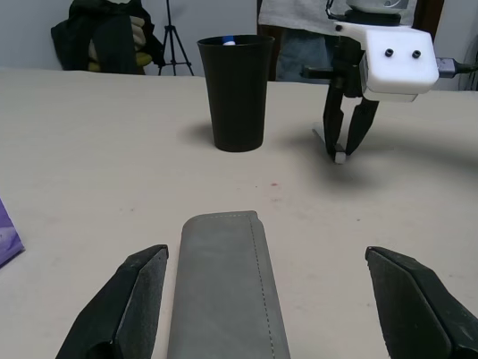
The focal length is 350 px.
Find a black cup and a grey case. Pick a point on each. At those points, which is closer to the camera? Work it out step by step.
Black cup: at (236, 69), depth: about 34.7 cm
Grey case: at (228, 339), depth: about 16.3 cm
Depths: 16.3 < 34.7
Answer: grey case
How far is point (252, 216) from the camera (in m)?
0.244
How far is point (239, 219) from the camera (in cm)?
24.1
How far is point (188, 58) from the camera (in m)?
2.216
